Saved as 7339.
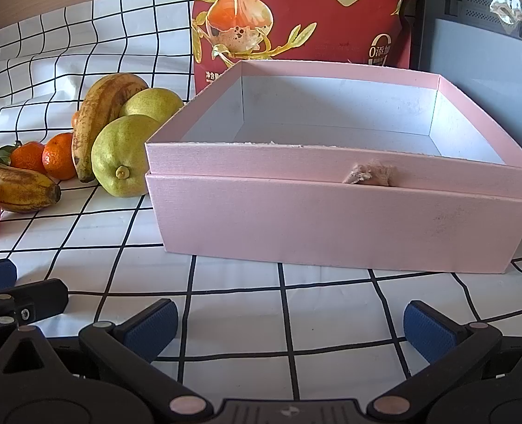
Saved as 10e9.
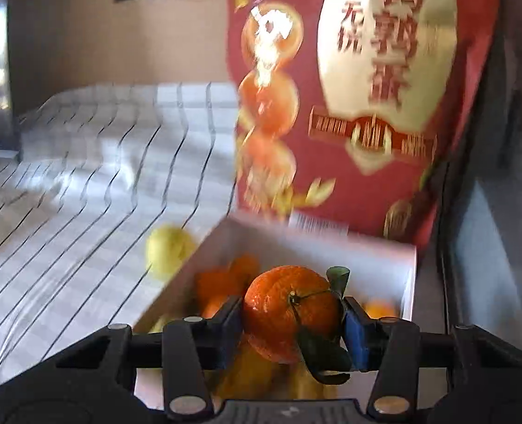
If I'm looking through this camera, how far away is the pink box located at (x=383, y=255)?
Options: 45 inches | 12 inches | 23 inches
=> 12 inches
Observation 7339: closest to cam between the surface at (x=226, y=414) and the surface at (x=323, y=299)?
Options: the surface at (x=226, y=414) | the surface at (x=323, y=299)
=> the surface at (x=226, y=414)
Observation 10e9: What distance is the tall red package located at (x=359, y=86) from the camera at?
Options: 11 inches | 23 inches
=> 11 inches
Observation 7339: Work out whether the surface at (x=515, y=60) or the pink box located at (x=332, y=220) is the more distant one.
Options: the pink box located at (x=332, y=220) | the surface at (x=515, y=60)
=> the surface at (x=515, y=60)
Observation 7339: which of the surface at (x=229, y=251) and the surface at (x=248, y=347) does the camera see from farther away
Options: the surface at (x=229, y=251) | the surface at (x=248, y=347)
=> the surface at (x=229, y=251)
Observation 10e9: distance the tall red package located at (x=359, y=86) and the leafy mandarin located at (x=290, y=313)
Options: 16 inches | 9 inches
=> 9 inches
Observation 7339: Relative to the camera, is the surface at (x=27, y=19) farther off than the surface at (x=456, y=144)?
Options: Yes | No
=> Yes
